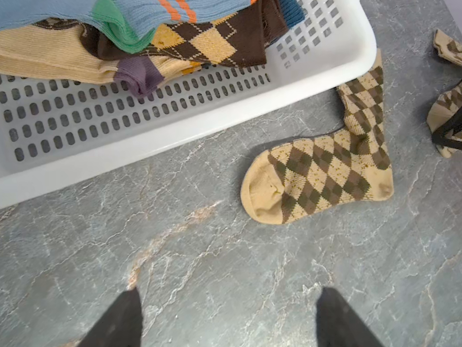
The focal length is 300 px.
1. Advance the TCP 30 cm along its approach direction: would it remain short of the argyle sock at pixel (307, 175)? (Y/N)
N.
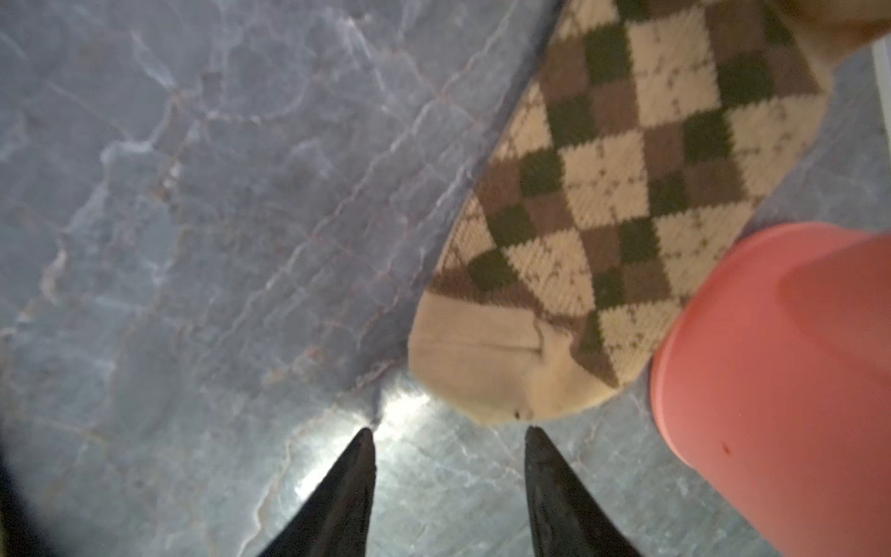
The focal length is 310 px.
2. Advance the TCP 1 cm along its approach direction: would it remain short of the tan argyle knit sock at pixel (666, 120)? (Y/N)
Y.
